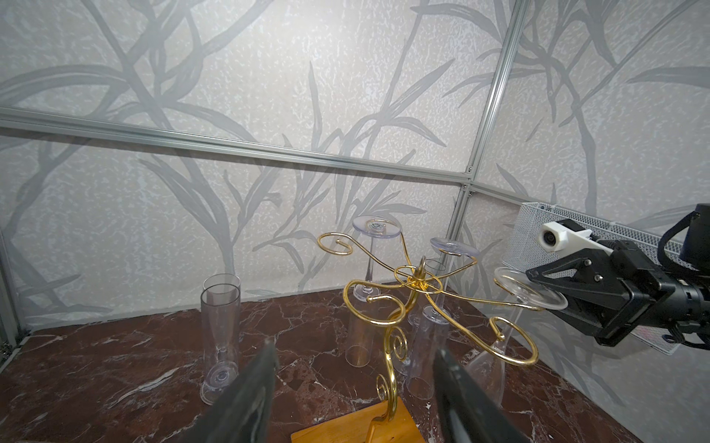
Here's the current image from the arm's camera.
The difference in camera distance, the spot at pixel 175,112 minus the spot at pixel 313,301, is -21.6 centimeters.
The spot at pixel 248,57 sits 54.1 centimeters from the camera.
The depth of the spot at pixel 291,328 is 62.3 centimeters.
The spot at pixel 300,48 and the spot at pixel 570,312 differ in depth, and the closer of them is the spot at pixel 570,312.
